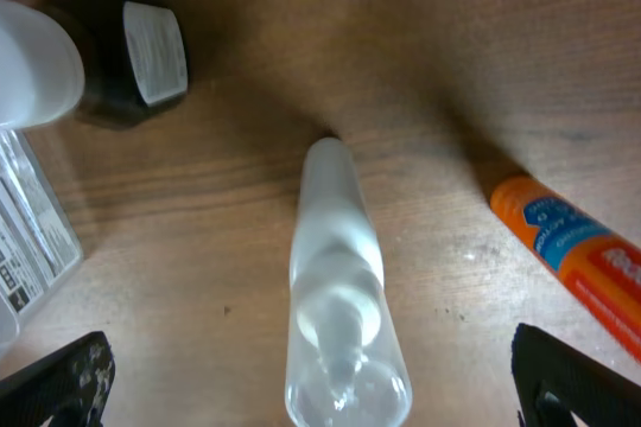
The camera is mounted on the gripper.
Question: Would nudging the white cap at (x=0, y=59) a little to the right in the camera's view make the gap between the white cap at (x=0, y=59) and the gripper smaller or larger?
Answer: smaller

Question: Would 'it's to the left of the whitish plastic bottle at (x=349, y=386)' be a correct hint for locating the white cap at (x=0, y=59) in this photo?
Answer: yes

